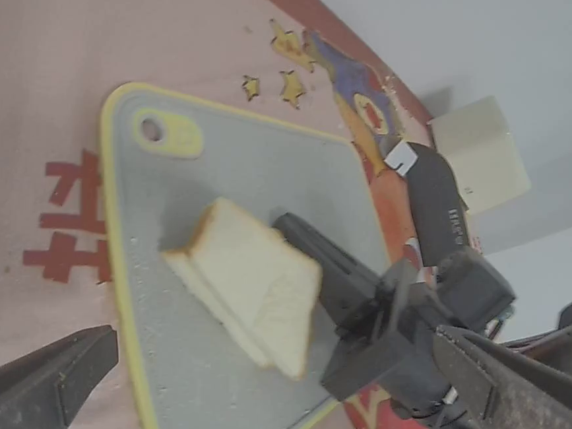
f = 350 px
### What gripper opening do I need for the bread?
roughly 5.1 cm

